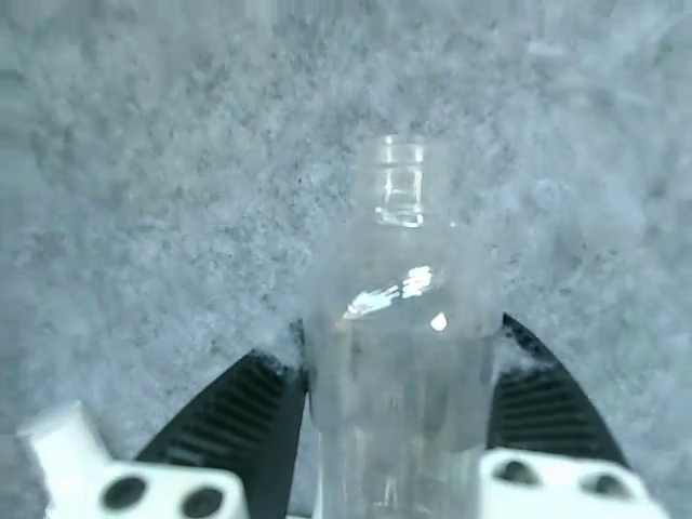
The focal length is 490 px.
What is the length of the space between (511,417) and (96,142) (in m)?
0.113

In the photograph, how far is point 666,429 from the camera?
0.134m

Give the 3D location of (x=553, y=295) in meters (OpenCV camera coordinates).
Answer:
(0.053, 0.009, 0.125)

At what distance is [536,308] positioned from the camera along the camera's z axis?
12.6 cm

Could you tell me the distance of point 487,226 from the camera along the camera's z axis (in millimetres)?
121

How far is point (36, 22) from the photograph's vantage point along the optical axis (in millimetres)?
113

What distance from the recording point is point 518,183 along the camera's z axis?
0.117 meters

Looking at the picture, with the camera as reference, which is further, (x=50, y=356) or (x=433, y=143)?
(x=50, y=356)

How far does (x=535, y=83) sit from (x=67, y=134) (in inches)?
4.42

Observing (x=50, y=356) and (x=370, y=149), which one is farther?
(x=50, y=356)

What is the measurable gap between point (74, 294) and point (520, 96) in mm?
125

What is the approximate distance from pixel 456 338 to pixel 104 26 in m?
0.107

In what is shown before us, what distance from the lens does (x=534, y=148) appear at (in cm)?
11.4

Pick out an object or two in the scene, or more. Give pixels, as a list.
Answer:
- clear bottle (402, 195)

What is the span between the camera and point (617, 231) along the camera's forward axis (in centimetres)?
11.9

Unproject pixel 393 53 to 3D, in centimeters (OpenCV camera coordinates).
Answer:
(1.1, -4.6, 11.0)

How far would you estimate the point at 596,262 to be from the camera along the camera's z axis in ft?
0.398
